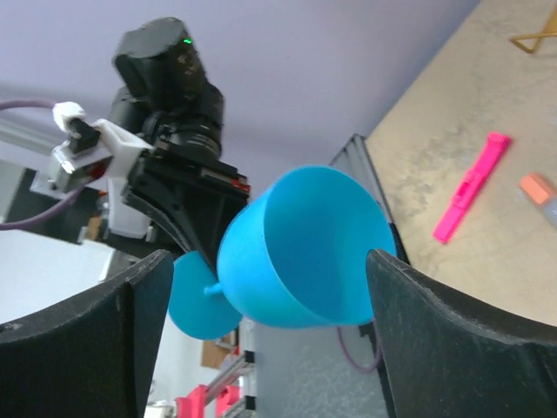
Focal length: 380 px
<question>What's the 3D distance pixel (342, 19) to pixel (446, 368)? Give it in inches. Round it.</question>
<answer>~27 inches</answer>
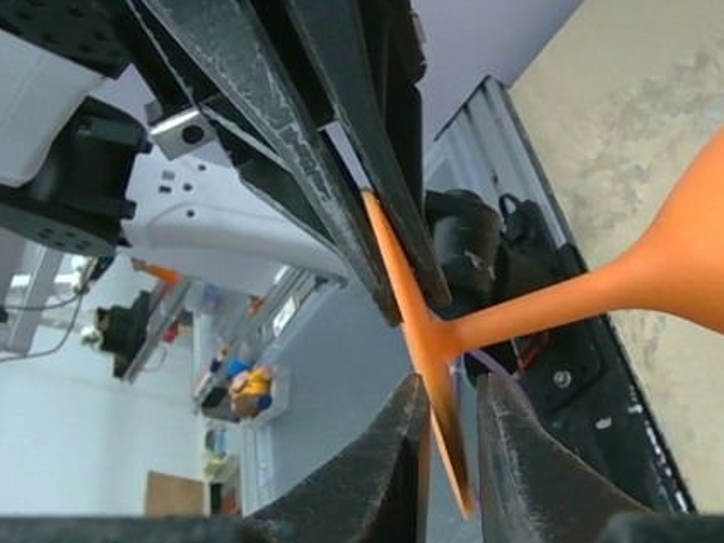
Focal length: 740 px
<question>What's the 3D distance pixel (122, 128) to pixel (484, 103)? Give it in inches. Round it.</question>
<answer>~16 inches</answer>
